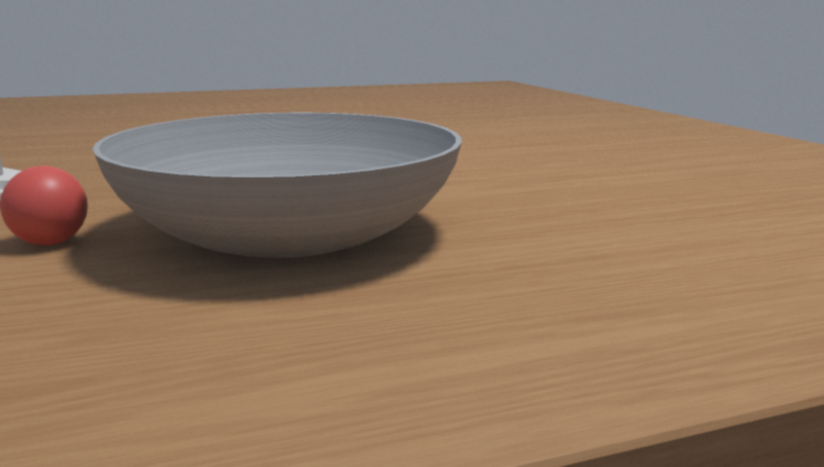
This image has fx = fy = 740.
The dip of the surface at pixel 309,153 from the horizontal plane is 51°.
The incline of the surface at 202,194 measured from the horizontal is 77°.
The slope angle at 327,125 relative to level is 76°.
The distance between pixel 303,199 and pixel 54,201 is 15cm.
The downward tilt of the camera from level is 17°.
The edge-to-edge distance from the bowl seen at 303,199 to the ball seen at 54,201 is 2cm.
